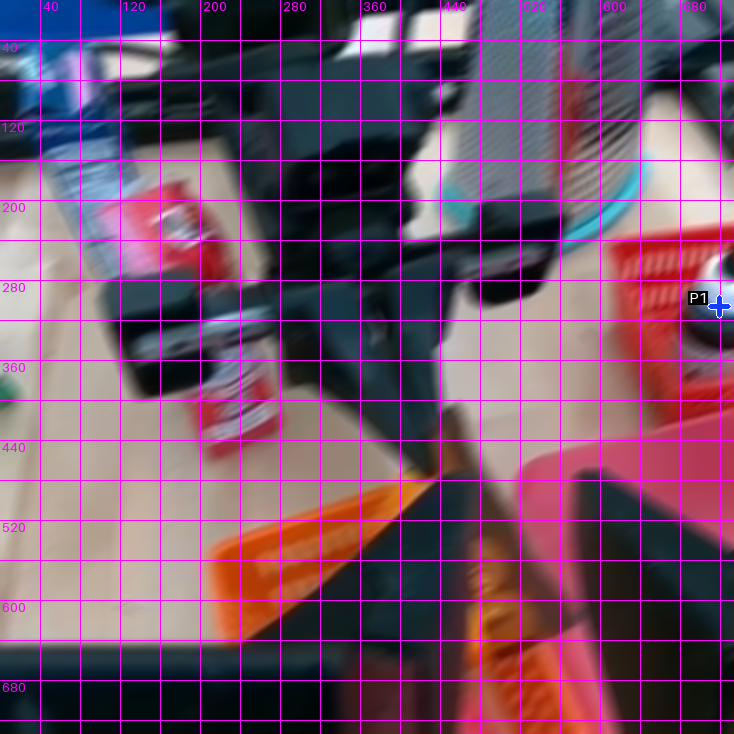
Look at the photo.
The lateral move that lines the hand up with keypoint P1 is 11.6 centimetres right.
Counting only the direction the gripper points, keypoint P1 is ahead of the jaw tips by 23.2 centimetres.
